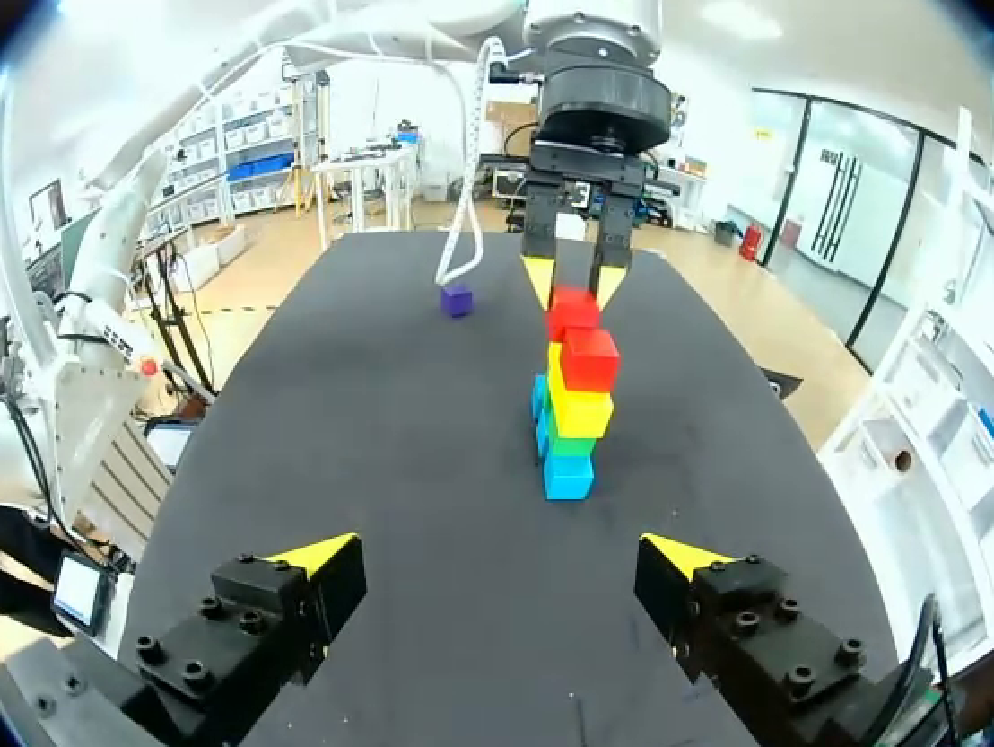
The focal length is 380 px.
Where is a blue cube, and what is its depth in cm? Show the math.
Location: (567, 474)
Edges: (544, 477), (592, 477)
Apparent size = 592 - 544 = 48 px
Real size ~ 3.5 cm
Distance from the camera = focal length * real size / apparent size = 380 * 3.5 / 48 = 27.7 cm
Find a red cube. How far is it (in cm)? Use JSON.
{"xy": [592, 358], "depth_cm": 22.5}
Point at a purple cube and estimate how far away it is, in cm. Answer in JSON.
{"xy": [456, 295], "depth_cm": 44.2}
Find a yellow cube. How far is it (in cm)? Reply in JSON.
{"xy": [580, 412], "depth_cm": 23.8}
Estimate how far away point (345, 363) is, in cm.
37.5
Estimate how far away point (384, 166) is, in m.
1.755
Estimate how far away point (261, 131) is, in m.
2.592
